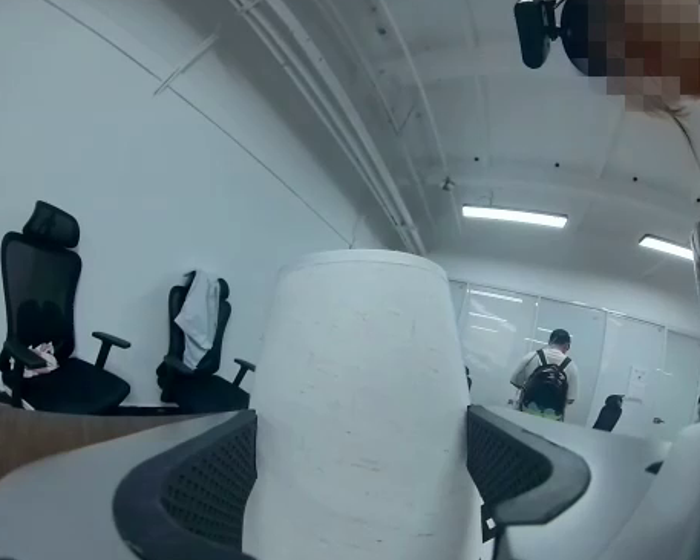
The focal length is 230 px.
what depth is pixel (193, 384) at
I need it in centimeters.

It's 125.9 cm away.

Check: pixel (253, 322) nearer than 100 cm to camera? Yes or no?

no

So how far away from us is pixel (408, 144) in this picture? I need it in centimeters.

About 299.3 cm.

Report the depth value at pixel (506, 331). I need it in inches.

It's about 119.4 in away.

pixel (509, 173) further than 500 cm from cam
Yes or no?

no

